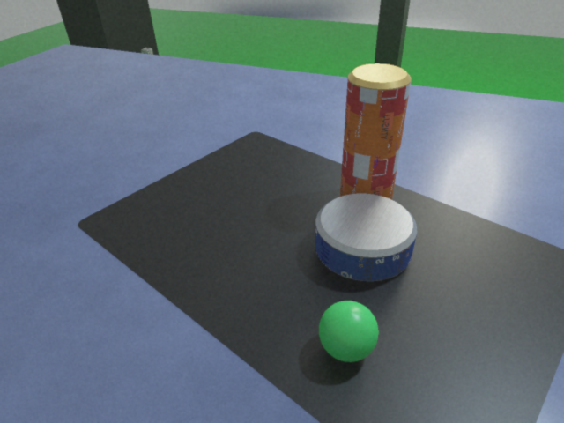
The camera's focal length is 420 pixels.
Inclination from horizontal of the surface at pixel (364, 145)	90°
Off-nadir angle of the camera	53°
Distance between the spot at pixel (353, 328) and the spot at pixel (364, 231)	0.100 m
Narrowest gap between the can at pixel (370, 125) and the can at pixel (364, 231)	0.007 m
